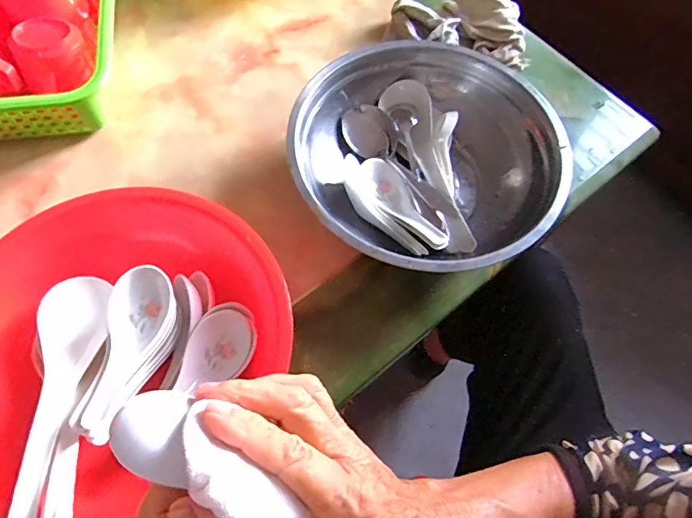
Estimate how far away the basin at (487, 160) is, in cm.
47.0
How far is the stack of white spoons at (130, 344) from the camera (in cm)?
35.1
